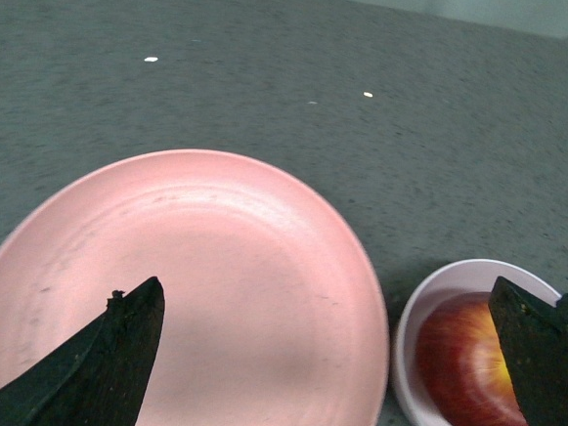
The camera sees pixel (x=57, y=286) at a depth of 230 millimetres.
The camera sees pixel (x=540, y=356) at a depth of 82 millimetres.
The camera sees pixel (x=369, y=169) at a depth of 318 millimetres.
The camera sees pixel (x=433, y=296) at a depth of 236 millimetres.
